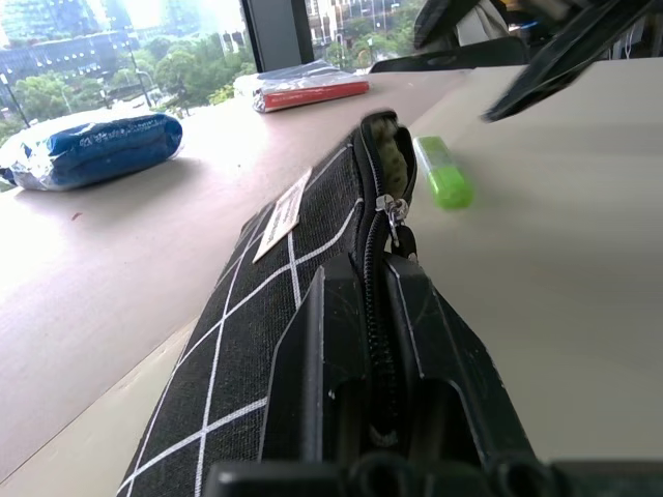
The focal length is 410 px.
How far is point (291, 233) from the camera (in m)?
0.152
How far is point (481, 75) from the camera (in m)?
0.584
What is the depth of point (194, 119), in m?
0.616
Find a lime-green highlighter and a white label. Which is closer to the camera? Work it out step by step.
Lime-green highlighter: at (452, 191), depth: about 26.2 cm
White label: at (284, 220), depth: about 16.5 cm
Depths: 16.5 < 26.2
Closer: white label
